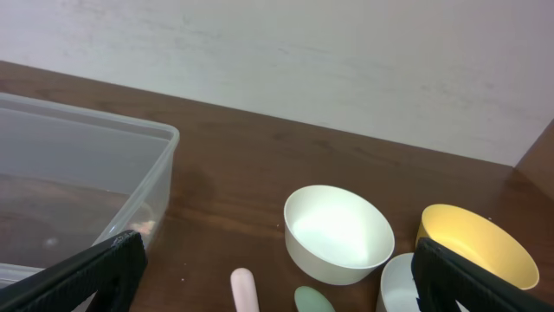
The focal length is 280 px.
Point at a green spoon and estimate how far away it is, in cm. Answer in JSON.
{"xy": [314, 298], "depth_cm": 26.3}
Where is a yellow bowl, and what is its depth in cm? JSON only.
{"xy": [456, 228], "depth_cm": 36.7}
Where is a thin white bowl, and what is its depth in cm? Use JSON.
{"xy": [339, 237], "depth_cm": 34.1}
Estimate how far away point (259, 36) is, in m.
0.53
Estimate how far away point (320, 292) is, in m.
0.28
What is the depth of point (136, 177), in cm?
32.3
